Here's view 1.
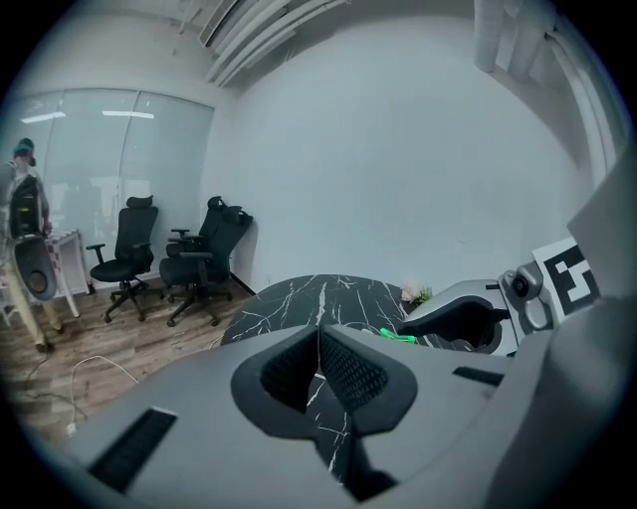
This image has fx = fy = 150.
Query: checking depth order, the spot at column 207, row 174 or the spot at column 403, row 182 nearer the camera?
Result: spot at column 403, row 182
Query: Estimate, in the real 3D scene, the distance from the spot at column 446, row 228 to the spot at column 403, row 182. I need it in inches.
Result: 11.6
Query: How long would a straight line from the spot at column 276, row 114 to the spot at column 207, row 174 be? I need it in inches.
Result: 53.7
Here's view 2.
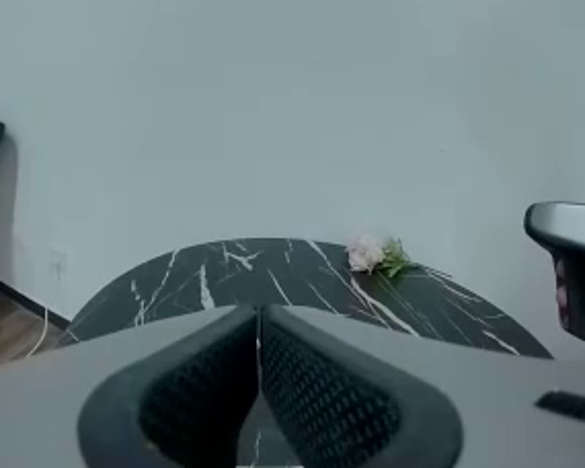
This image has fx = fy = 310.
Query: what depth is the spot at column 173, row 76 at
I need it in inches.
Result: 30.5
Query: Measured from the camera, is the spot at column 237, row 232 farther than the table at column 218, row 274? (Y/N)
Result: Y
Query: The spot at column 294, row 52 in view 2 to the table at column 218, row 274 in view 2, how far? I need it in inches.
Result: 22.7
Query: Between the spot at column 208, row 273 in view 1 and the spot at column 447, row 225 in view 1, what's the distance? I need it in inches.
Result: 66.6
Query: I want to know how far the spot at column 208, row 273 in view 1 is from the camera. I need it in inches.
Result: 45.7
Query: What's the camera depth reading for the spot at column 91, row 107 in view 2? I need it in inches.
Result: 33.4
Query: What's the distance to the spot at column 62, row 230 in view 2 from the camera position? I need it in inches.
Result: 41.6
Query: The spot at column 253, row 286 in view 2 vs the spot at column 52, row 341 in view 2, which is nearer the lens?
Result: spot at column 253, row 286 in view 2
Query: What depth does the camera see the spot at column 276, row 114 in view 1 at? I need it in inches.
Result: 43.2
